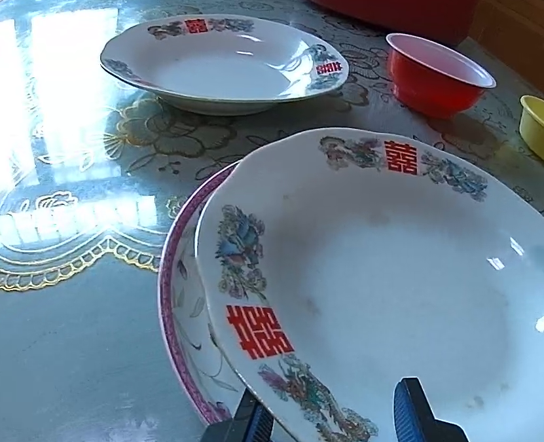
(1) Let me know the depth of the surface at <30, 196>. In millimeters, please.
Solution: about 214 millimeters
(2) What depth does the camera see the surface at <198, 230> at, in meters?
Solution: about 0.138 meters
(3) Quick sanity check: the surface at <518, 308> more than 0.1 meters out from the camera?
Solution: yes
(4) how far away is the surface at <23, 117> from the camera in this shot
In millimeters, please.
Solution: about 274 millimeters
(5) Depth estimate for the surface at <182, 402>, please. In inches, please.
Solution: about 5.7 inches
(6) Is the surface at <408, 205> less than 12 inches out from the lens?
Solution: yes
